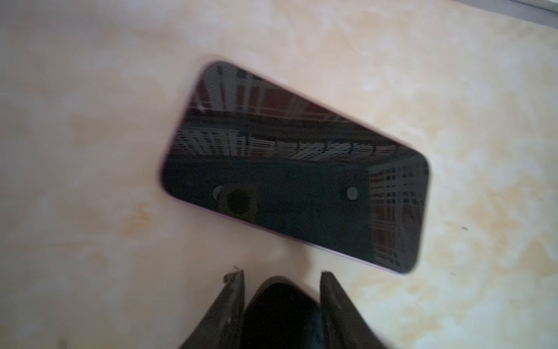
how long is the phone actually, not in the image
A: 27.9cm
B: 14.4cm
B
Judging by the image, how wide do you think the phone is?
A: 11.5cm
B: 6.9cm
B
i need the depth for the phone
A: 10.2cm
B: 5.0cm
A
